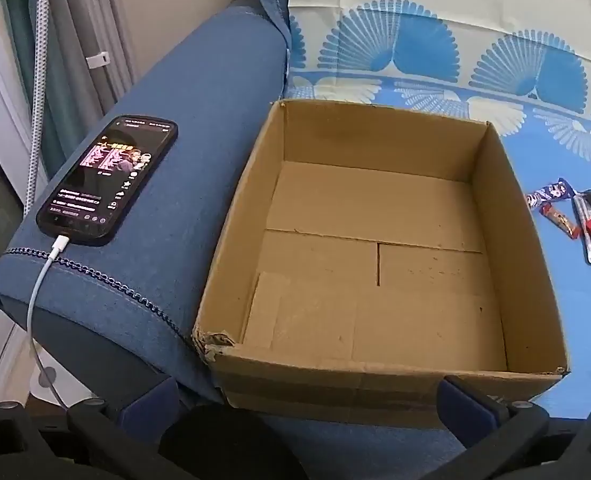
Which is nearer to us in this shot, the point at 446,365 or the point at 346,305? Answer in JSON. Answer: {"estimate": "point at 446,365"}
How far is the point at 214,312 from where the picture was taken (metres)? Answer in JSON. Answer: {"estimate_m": 0.301}
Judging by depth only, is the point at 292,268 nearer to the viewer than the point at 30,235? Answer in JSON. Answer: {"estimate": false}
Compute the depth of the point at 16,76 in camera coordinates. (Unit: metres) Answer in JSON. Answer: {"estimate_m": 0.759}
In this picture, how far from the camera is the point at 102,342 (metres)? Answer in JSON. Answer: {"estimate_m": 0.266}
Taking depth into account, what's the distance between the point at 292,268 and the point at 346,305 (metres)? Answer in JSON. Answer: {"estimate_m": 0.074}
